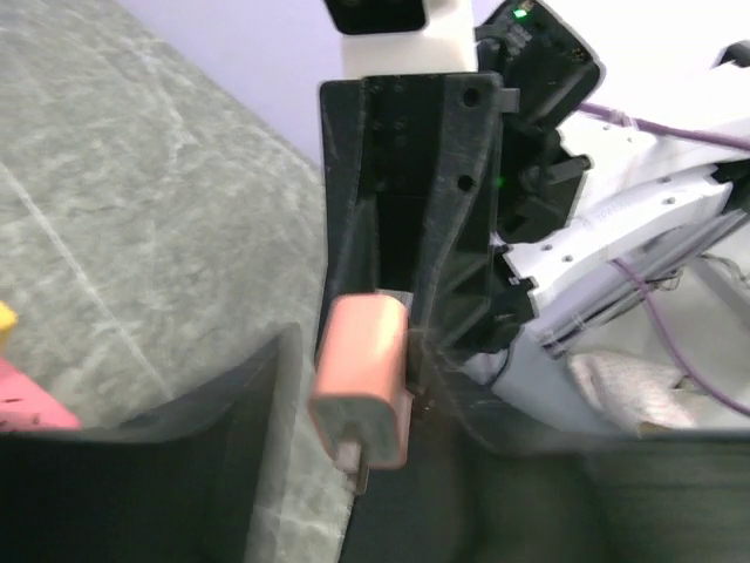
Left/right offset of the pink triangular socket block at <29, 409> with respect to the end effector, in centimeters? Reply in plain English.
I need to move sideways to line up with the pink triangular socket block at <29, 409>, and the move is 16.3 cm left.
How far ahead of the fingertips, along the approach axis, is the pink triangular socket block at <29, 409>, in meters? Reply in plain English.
Measured along the approach axis, the fingertips are short of the pink triangular socket block at <29, 409> by 0.011 m.
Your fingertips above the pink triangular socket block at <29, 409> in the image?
Yes.
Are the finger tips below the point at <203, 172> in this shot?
Yes.
